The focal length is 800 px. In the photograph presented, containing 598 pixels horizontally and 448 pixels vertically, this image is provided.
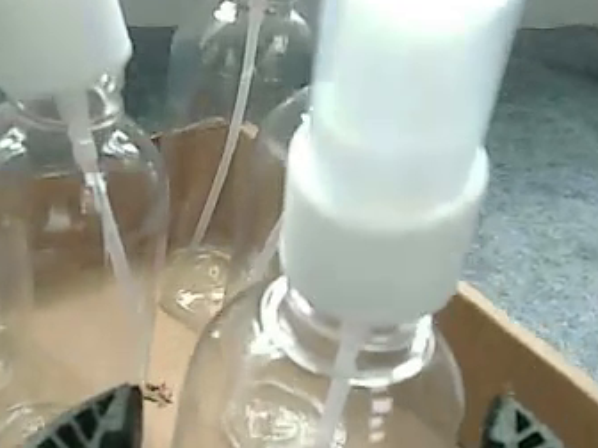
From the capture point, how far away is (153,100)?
1.173 ft

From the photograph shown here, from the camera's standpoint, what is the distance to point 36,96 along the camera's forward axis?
127mm

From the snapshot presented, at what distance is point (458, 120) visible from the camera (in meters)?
0.086

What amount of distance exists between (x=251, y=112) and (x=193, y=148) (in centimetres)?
2.2

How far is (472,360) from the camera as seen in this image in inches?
8.67

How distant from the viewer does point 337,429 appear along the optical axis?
0.109 m

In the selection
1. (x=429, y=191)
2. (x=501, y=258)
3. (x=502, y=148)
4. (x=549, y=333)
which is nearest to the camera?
(x=429, y=191)

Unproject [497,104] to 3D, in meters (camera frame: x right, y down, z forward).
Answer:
(0.100, -0.061, 0.425)

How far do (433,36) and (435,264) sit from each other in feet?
0.097

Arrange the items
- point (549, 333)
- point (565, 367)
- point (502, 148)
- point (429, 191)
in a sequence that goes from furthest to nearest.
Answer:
point (502, 148), point (549, 333), point (565, 367), point (429, 191)

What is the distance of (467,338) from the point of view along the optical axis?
220mm

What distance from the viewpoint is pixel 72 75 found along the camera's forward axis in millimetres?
126

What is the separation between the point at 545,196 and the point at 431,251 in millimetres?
277

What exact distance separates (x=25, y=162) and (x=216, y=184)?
0.102 m

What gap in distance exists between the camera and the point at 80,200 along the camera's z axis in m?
0.136

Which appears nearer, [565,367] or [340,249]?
[340,249]

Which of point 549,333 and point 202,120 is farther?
point 549,333

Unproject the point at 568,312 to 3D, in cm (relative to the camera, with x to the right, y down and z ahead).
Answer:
(9.4, 3.1, 29.3)

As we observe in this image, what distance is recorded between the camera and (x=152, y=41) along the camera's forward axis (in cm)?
40.6

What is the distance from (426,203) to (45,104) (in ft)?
0.227

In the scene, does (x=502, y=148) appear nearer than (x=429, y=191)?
No

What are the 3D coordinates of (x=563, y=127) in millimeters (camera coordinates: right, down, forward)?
(130, -48, 417)

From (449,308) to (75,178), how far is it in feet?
0.399
